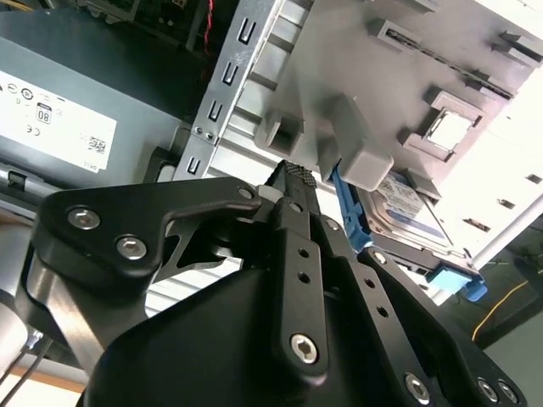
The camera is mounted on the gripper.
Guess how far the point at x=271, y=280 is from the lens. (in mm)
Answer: About 84 mm from the camera.
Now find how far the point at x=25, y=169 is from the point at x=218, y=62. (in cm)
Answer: About 15.7 cm.
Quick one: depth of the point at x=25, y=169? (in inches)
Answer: About 8.8 in.
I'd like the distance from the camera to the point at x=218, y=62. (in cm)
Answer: Roughly 17.1 cm from the viewpoint.
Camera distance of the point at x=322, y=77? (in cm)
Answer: It's 33.3 cm away.
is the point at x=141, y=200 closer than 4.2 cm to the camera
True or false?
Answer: false
